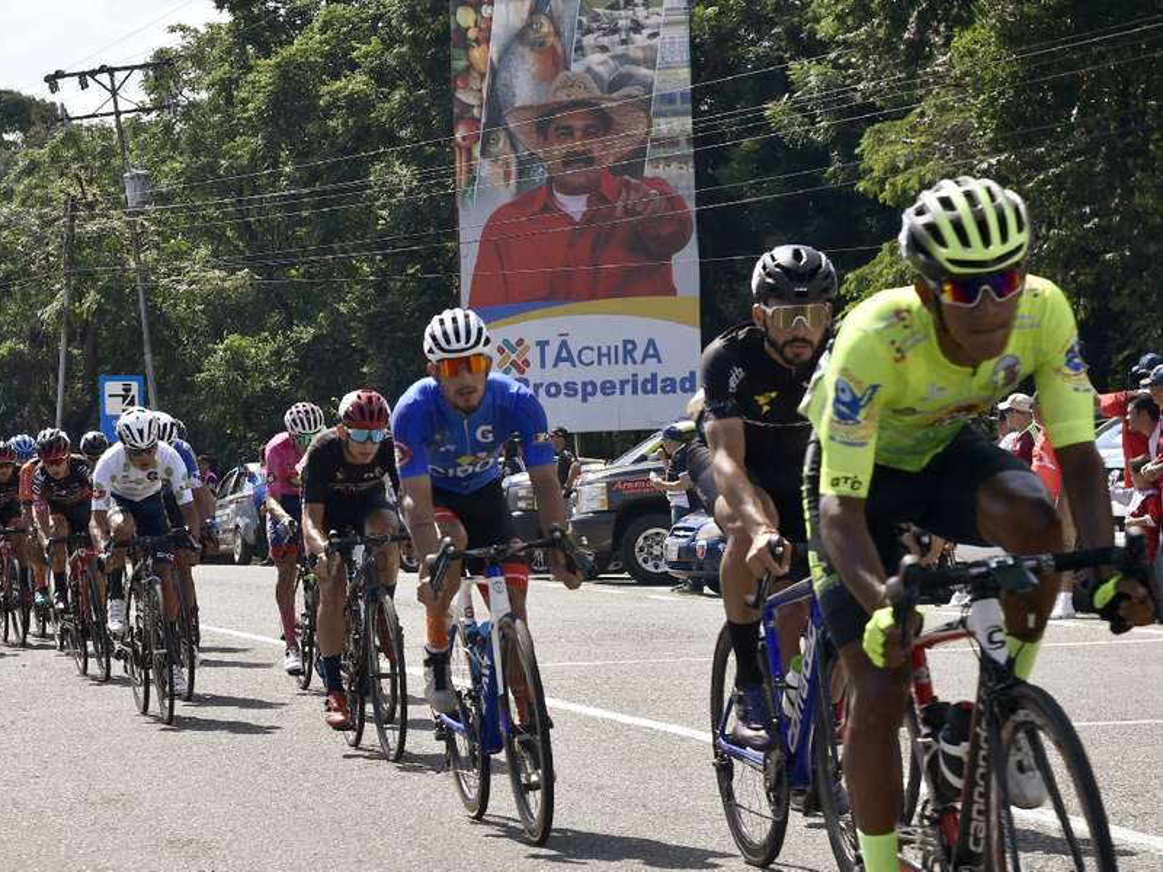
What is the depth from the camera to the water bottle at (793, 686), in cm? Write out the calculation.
Edge pixels: (796, 655), (788, 719)
Actual span parallel to the image plane ≈ 20.4 cm
Span in the image = √((796 - 788)² + (719 - 655)²) = 64 px
Focal length ≈ 2090 px
Distance from the camera = focal length × actual span / span in the image = 2090 × 20.4 / 64 = 666.2 cm
